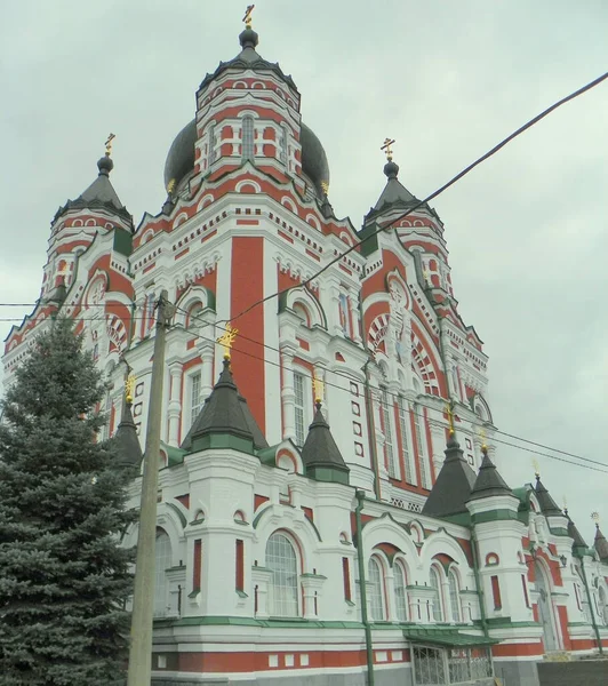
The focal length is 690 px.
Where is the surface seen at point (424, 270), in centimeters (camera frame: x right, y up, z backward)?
(579, 349, -3331)

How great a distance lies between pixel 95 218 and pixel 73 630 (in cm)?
2554

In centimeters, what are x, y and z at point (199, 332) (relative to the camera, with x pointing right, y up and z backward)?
(-306, 32, -2028)

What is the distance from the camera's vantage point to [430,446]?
25953 mm

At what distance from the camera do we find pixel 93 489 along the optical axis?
1108cm

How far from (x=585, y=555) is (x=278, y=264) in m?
18.7

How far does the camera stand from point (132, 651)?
7.61m

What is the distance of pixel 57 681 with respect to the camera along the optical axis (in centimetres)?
966

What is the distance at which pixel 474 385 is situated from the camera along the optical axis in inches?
1256

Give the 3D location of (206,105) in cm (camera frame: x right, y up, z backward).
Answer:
(-362, 878, -2567)

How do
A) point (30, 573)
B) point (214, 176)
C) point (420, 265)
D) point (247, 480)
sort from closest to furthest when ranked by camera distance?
point (30, 573)
point (247, 480)
point (214, 176)
point (420, 265)

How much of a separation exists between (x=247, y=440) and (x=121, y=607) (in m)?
3.96

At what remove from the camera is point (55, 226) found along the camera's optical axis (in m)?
33.1

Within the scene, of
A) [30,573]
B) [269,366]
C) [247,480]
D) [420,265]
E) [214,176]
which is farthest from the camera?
[420,265]

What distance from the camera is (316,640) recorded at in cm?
1416

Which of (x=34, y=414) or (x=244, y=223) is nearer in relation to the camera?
(x=34, y=414)

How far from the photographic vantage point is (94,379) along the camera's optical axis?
12453 millimetres

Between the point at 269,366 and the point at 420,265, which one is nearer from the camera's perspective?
the point at 269,366

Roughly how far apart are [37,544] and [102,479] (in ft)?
4.54

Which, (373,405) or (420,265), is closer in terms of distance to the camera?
(373,405)

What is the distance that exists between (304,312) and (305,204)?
3.92 m

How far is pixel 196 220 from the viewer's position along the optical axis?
22.1 m

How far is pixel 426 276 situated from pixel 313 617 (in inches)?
846
